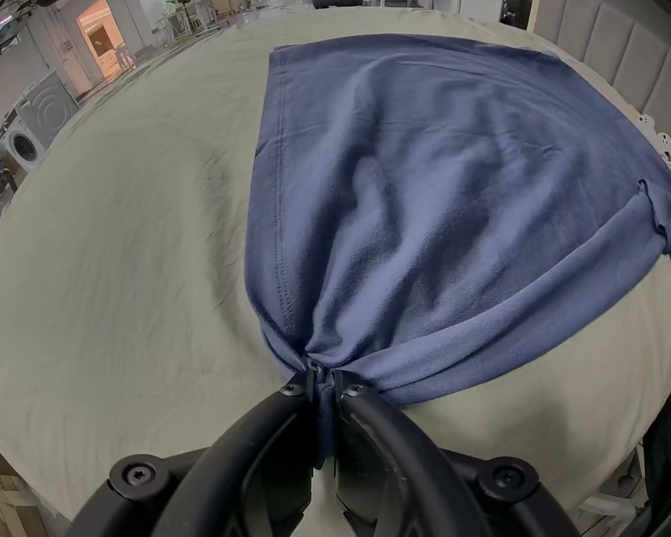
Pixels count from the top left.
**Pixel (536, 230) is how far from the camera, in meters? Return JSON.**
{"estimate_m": 0.119}

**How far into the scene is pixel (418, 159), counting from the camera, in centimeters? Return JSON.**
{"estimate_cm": 14.4}

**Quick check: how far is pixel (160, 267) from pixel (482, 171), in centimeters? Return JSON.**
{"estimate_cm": 21.0}

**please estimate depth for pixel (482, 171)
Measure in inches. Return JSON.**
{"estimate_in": 5.4}

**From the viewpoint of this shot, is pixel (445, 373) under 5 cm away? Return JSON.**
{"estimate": false}

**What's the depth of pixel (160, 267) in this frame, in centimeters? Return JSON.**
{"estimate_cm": 13.0}

